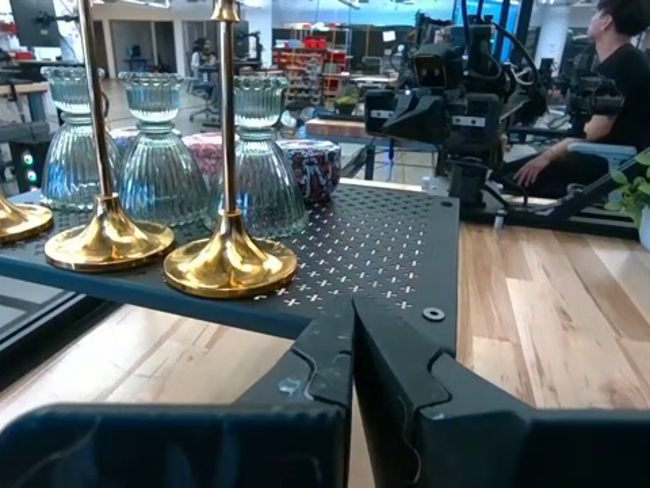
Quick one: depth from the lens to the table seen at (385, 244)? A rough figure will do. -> 27 centimeters
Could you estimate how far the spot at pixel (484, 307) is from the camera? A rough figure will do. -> 47 centimeters
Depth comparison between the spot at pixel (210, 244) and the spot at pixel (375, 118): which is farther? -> The spot at pixel (375, 118)
